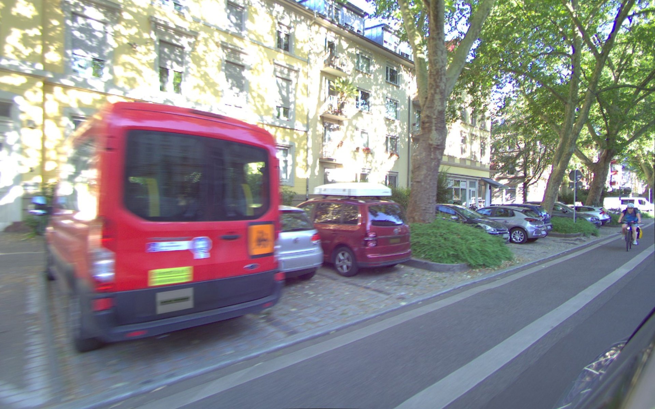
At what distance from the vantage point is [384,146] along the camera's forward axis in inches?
1019

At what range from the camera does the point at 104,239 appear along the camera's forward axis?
115 inches

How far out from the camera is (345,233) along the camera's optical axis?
24.1 feet

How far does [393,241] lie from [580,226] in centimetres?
1424

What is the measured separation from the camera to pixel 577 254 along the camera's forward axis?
10.9 meters

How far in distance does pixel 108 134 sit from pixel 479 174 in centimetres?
3886

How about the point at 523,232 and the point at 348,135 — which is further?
the point at 348,135

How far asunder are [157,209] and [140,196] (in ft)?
0.68

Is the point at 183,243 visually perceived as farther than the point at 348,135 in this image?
No

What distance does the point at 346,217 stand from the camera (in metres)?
7.47

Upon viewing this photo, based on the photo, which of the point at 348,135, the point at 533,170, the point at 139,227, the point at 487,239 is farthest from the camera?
the point at 533,170

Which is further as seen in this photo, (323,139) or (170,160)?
(323,139)

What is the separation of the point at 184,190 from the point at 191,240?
478 millimetres

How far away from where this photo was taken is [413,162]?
1034 centimetres

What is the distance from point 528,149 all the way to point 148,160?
46.7m

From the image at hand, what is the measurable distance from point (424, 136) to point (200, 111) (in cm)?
805

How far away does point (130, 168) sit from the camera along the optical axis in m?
3.00

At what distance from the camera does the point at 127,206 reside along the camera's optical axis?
3001mm

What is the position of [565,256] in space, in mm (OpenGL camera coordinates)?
(7520, -1672, -10504)

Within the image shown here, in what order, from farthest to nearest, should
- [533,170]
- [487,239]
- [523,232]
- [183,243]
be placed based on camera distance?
[533,170]
[523,232]
[487,239]
[183,243]

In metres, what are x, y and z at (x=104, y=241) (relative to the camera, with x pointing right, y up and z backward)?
(-1.90, -0.34, -2.94)

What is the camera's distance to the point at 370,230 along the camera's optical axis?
6.81 metres

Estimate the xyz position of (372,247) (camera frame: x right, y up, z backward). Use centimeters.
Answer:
(100, -92, -694)
